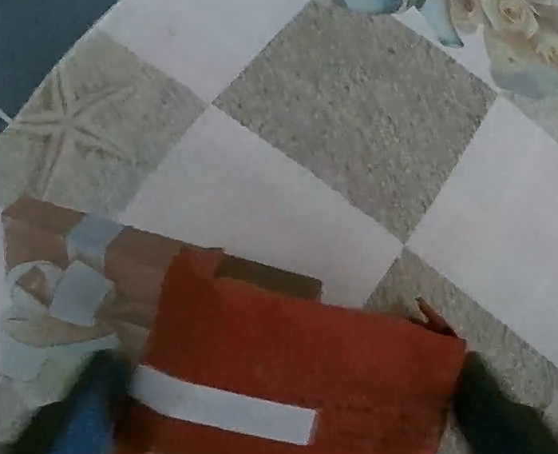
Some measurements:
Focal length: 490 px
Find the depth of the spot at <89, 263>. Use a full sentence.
The spot at <89, 263> has a depth from the camera of 0.125 meters.

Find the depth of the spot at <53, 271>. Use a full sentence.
The spot at <53, 271> has a depth from the camera of 0.124 meters.

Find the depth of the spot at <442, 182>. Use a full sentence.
The spot at <442, 182> has a depth from the camera of 0.135 meters.

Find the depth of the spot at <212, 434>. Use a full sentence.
The spot at <212, 434> has a depth from the camera of 0.095 meters.

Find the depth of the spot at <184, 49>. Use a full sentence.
The spot at <184, 49> has a depth from the camera of 0.139 meters.

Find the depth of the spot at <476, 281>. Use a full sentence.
The spot at <476, 281> has a depth from the camera of 0.130 meters.

